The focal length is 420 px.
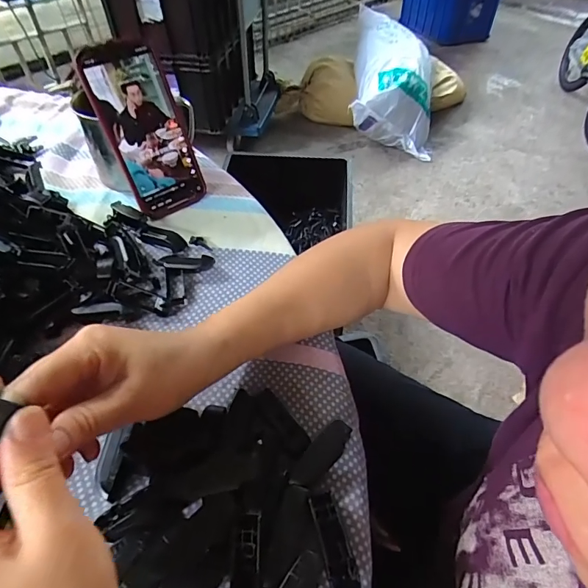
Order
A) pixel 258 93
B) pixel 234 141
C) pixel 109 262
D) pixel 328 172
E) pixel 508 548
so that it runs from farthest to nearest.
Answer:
pixel 258 93 > pixel 234 141 > pixel 328 172 > pixel 109 262 > pixel 508 548

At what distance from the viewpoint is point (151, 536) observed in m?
0.247

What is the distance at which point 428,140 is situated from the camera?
2.078 meters

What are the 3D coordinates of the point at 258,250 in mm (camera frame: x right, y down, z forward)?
(-36, -44, 427)

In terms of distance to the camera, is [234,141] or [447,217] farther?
[234,141]

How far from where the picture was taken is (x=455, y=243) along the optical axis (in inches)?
12.42

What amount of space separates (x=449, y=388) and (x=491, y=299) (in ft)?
3.380

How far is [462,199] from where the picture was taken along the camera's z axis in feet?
6.005

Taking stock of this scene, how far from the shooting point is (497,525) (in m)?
0.277

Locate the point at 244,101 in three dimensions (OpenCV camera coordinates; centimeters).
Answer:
(-23.7, -91.9, 203.1)

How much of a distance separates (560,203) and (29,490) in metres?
2.208

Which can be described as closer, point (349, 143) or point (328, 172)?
point (328, 172)

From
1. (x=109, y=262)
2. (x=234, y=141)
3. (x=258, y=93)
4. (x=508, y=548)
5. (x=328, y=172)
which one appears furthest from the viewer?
(x=258, y=93)

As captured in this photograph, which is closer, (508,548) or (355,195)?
(508,548)

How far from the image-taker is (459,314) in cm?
32.3

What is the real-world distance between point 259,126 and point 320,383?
1.824 meters

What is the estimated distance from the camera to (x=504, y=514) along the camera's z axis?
0.274 m

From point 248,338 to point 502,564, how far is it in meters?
0.219

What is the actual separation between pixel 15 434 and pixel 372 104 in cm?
194.9

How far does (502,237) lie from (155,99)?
348 millimetres

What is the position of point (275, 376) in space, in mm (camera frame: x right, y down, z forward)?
(-15, 65, 333)

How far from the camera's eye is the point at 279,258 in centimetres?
42.0

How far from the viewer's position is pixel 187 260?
1.288 ft
